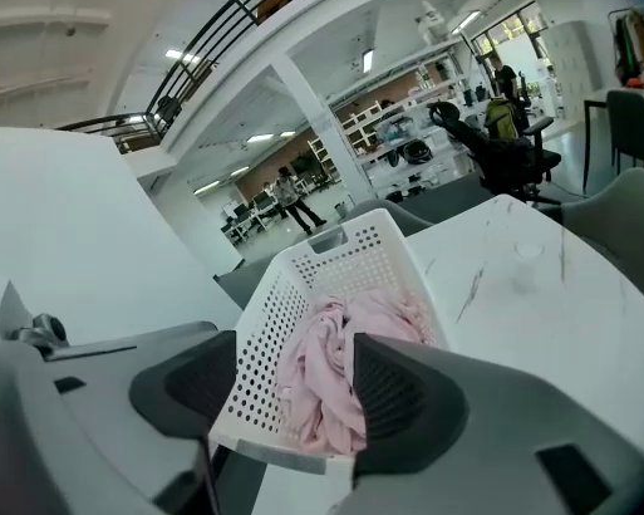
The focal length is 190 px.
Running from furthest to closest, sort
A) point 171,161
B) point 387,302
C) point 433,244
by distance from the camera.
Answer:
point 171,161 > point 433,244 > point 387,302

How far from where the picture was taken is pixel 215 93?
1.782m

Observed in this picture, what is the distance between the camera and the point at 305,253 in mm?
416

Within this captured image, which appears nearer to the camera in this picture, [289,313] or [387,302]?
[387,302]

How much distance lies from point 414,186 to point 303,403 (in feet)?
9.908

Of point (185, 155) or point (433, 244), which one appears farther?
point (185, 155)

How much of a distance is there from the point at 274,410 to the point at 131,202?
1327 mm

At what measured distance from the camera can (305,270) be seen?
438mm

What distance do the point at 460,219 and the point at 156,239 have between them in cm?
149.1

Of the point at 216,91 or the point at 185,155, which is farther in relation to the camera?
the point at 185,155

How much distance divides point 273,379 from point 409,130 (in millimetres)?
2576

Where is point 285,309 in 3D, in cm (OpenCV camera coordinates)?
(-7.2, 10.7, 37.6)

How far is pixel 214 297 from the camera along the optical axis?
118.5cm

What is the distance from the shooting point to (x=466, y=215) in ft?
1.708

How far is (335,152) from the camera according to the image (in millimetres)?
2201

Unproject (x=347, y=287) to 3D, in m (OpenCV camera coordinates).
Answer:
(0.059, 0.069, 0.444)

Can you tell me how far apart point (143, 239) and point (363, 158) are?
2.432 m

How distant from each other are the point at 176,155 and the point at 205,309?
3072 mm

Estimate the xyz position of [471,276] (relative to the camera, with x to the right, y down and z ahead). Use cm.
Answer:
(33.1, 4.8, 37.3)

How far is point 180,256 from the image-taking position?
3.385ft

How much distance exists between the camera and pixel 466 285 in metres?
0.366

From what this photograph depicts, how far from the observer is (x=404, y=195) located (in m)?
2.753

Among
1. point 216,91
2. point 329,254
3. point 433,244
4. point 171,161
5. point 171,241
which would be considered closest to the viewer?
point 329,254
